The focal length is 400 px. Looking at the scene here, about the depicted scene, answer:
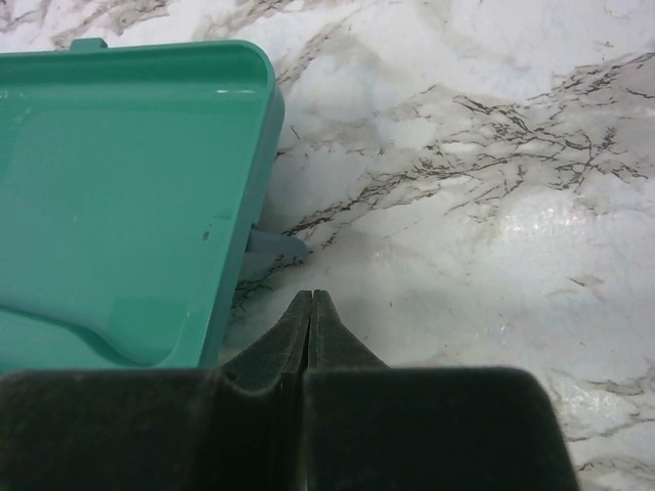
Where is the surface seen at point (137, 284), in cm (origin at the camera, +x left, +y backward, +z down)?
(8.8, -18.3, 1.7)

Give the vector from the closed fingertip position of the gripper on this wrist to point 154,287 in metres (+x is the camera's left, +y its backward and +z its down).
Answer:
(0.073, -0.031, -0.002)

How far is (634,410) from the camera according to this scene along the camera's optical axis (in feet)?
0.612

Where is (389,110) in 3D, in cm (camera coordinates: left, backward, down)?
(-3.4, -23.0, -7.8)

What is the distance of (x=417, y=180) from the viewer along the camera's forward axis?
22.4 cm

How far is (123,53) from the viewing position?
179 mm

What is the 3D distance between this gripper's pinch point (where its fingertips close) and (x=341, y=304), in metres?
0.087

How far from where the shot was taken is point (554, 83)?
0.203 metres

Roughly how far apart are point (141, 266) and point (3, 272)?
0.294 ft

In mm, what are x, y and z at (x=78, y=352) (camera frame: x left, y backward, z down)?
(114, -179, 47)

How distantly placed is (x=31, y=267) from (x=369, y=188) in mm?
184

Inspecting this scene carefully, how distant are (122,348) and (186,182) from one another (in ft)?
0.265

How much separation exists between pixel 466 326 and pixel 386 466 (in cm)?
19.6

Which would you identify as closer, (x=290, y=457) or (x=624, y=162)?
(x=290, y=457)

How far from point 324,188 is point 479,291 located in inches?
4.12

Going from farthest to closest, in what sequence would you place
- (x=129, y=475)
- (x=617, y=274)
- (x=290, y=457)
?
(x=617, y=274) > (x=290, y=457) > (x=129, y=475)

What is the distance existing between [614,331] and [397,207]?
12.2 centimetres

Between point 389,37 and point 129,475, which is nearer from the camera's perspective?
point 129,475

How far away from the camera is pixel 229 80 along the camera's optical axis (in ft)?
0.598

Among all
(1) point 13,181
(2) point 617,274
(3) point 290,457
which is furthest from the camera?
(1) point 13,181

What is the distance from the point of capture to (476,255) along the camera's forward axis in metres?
0.212

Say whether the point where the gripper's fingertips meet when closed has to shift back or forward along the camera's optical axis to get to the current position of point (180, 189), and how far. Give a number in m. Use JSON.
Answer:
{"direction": "forward", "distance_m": 0.034}

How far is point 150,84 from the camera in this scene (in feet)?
0.643

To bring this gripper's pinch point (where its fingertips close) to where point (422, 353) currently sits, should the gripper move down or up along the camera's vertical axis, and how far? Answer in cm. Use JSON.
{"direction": "down", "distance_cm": 3.8}

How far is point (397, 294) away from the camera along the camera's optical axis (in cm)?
22.4

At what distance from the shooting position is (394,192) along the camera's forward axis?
0.746ft

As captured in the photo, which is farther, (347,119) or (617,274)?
(347,119)
